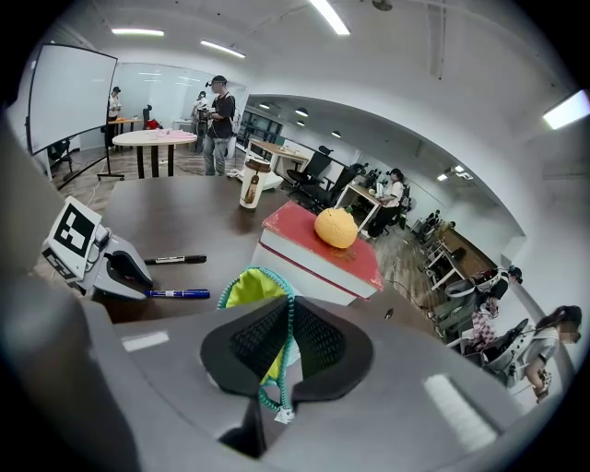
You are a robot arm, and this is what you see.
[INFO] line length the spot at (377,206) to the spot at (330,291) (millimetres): 2697
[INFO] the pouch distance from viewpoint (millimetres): 135
